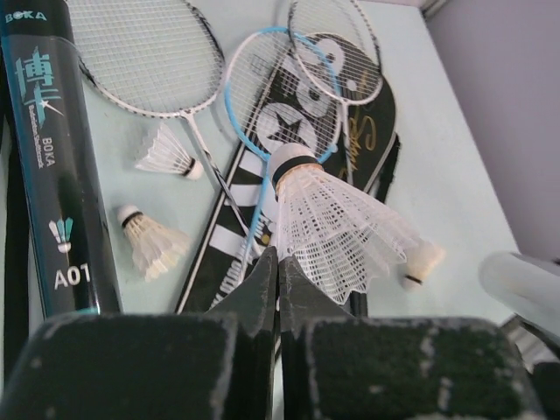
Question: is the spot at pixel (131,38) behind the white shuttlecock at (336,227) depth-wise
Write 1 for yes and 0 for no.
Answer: 1

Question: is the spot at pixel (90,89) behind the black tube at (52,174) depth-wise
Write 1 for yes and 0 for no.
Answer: 1

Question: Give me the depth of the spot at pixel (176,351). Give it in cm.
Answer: approximately 3.2 cm

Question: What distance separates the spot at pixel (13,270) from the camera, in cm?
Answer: approximately 33.0 cm

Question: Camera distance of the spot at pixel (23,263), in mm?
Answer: approximately 335 mm

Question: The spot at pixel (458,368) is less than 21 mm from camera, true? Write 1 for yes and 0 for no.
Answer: 0

